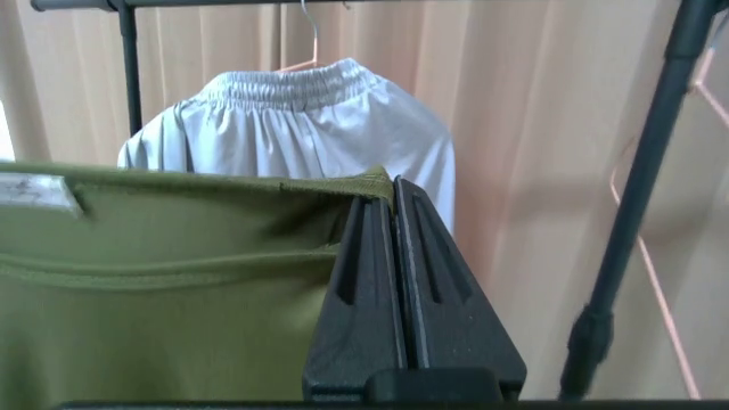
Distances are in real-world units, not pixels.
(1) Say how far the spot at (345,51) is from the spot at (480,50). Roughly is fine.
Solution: Roughly 21 cm
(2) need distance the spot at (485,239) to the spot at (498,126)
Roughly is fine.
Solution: Roughly 18 cm
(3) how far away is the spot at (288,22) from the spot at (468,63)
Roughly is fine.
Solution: Roughly 29 cm
